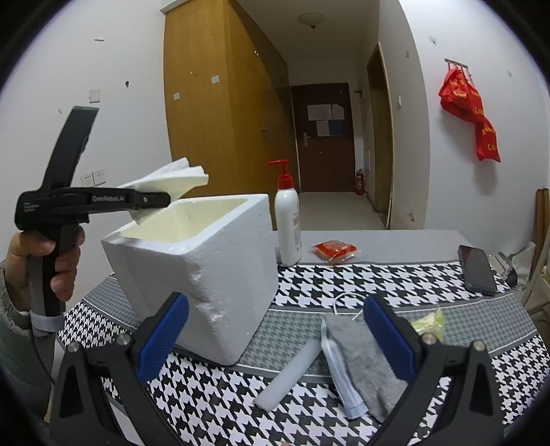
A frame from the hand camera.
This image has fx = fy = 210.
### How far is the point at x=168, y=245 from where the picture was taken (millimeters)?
164

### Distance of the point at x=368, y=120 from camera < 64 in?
no

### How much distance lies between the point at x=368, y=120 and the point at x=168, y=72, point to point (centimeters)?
261.7

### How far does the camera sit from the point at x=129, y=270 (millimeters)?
193

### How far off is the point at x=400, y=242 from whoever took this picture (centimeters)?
43.3

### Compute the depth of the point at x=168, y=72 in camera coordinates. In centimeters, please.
117.0

